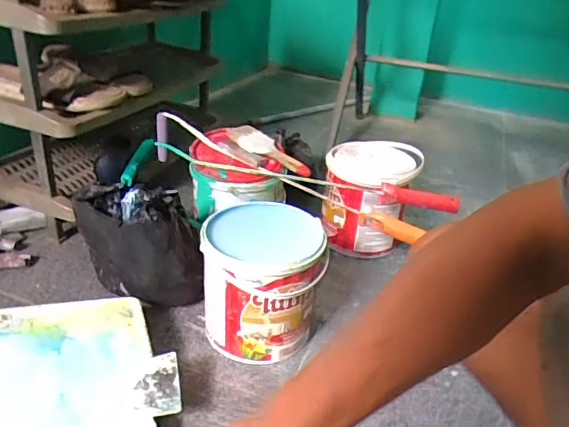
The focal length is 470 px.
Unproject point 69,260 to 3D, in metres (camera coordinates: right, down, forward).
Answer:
(-0.427, 0.093, 0.929)

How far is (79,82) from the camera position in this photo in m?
0.942

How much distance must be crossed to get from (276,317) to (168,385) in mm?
171

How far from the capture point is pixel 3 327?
0.689m

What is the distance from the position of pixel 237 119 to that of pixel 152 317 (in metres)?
1.562

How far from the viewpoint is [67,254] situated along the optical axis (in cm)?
94.6

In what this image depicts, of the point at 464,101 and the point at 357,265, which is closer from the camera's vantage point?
the point at 357,265

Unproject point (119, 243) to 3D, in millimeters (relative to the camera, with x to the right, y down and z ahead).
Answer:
(-254, 46, 719)

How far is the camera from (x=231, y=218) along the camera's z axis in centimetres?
72.0

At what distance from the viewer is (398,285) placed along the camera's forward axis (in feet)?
0.944

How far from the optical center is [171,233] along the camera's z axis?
0.709 meters

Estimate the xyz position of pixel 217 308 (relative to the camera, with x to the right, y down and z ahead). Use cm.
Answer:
(-10.0, 14.3, 70.5)

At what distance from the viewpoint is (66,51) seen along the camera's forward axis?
1.065 metres

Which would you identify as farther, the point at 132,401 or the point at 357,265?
the point at 357,265

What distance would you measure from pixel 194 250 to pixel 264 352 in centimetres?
19.6

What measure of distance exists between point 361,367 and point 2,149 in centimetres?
97.1

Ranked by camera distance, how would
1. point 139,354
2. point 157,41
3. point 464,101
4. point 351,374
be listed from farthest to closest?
point 464,101, point 157,41, point 139,354, point 351,374

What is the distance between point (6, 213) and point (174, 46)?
2.140ft

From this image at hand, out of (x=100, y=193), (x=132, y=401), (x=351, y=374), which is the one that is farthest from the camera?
(x=100, y=193)

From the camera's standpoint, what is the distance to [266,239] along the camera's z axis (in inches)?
26.69

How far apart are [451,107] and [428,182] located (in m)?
0.897

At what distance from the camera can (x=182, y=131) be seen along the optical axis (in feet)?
3.156

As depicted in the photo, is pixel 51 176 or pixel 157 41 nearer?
pixel 51 176
